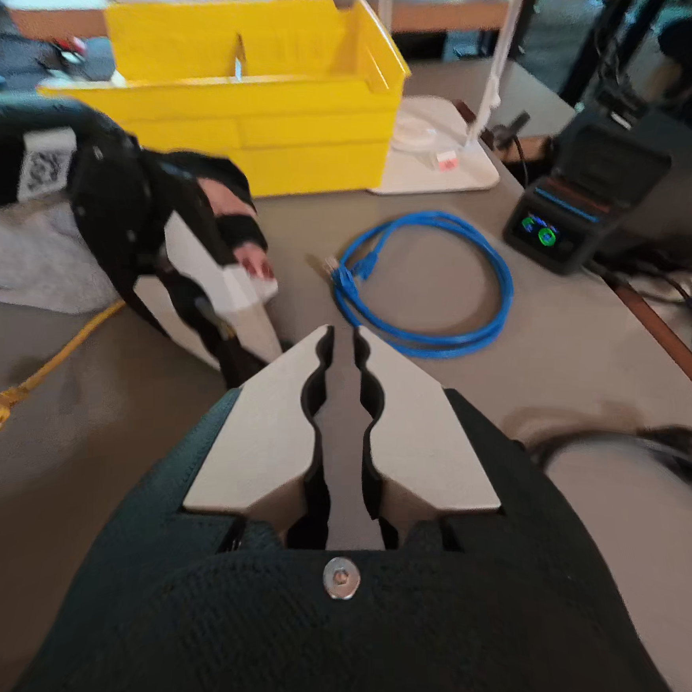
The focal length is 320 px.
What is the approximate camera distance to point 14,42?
2.380m

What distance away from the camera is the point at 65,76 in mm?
489

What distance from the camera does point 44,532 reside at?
0.567ft

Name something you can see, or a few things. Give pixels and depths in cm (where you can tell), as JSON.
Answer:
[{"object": "blue cord", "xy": [429, 285]}, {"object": "grey table", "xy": [540, 347], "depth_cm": 25.4}, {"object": "yellow plastic bin", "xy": [252, 113], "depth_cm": 27.0}, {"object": "white tray", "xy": [435, 174], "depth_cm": 37.6}]

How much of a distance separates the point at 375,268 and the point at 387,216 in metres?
0.078

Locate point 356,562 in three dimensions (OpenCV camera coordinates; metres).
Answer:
(0.002, 0.036, 0.051)

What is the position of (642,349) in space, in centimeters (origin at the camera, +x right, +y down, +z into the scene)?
(23.7, 0.4, 25.5)

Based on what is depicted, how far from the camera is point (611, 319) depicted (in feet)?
0.890

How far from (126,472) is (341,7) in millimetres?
655

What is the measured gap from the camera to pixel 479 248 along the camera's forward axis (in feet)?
1.033

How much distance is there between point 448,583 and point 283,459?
0.134ft

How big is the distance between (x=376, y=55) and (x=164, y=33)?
0.790 ft

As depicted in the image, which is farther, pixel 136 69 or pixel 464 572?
pixel 136 69

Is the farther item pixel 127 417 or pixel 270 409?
pixel 127 417

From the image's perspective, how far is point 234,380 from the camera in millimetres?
176

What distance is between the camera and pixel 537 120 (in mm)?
467

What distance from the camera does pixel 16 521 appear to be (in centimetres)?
17.5
